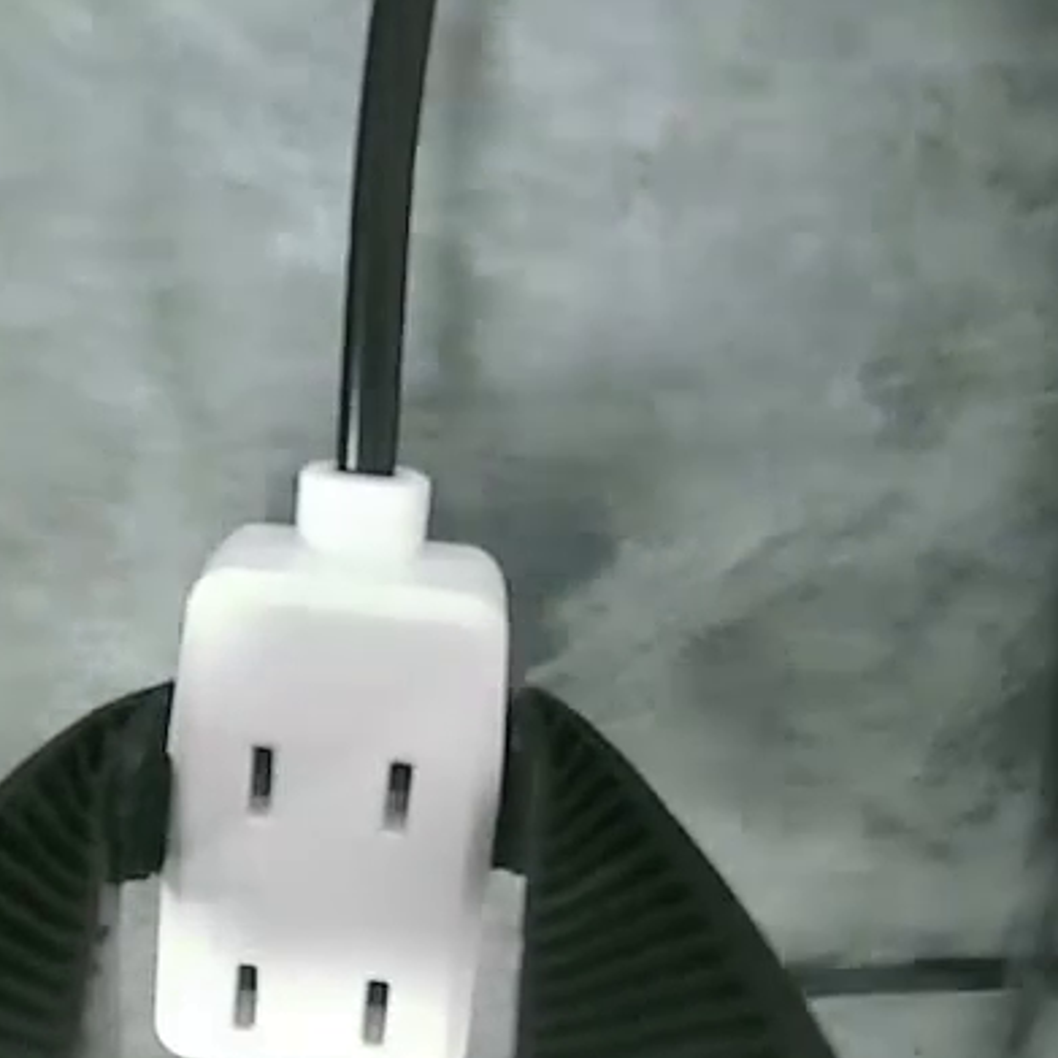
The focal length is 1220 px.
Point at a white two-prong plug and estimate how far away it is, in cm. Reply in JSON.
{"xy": [342, 664], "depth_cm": 11.1}
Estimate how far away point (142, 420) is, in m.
0.13
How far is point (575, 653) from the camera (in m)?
0.14
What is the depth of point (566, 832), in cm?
10.5
